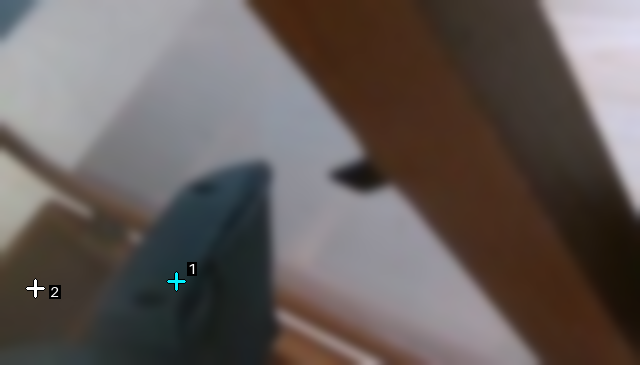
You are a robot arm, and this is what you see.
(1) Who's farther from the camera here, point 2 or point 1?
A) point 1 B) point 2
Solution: B) point 2
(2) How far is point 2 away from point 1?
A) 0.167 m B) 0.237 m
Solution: B) 0.237 m
